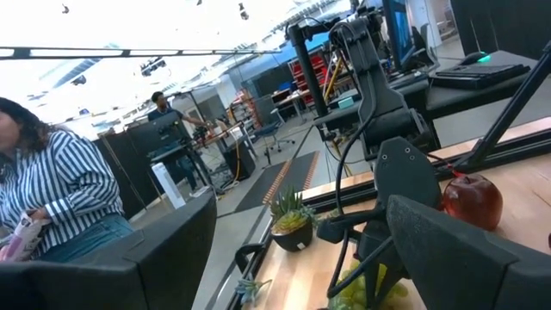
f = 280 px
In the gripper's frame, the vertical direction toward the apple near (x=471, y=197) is down.
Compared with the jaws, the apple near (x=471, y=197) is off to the right.
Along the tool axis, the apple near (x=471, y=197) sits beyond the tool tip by 287 mm.
